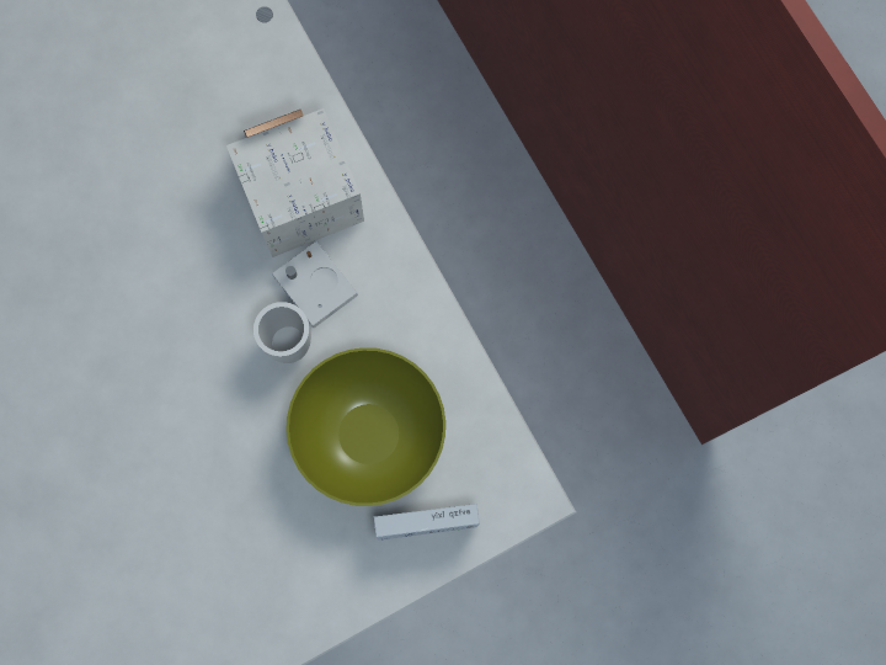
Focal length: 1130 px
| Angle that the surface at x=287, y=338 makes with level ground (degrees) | 0 |
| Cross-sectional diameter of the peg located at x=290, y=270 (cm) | 1.1 |
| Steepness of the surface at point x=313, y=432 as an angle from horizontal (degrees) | 47 |
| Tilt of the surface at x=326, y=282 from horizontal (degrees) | 1 |
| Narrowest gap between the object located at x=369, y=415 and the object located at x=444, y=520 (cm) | 1.1 |
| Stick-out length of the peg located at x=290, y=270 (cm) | 1.5 |
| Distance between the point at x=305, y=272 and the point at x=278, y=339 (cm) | 7.8 |
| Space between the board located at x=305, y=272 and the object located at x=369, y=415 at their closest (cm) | 6.2 |
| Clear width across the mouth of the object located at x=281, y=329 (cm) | 4.6 |
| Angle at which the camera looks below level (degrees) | 77 |
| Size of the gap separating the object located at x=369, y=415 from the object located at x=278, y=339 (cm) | 2.2 |
